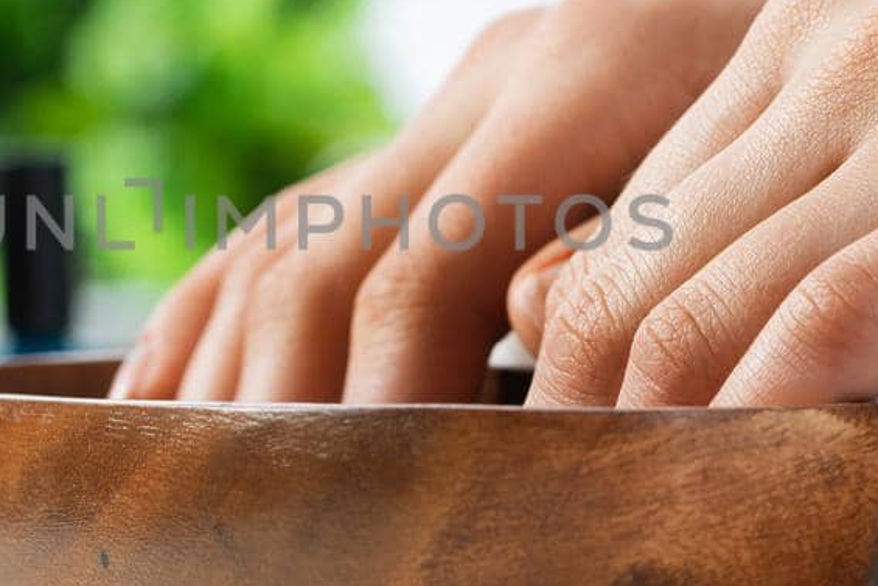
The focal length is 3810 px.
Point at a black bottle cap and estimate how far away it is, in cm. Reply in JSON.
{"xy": [36, 247], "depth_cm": 77.9}
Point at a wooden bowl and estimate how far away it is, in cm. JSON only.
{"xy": [353, 583], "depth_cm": 43.9}
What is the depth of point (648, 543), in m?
0.436
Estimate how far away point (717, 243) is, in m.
0.468
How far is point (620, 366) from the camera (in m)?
0.470
